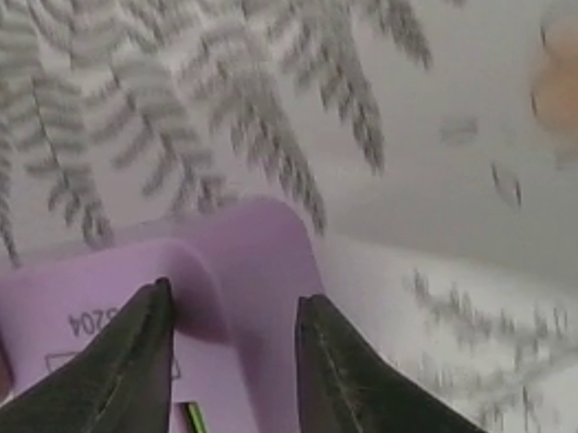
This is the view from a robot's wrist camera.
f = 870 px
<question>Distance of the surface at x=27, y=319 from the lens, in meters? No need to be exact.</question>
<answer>The camera is 0.17 m from the surface at x=27, y=319.</answer>
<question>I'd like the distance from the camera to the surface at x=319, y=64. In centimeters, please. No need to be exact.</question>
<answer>Approximately 16 cm.</answer>
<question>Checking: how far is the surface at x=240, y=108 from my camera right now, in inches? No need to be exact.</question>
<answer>About 7 in from the camera.</answer>
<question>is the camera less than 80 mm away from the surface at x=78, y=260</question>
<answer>nope</answer>
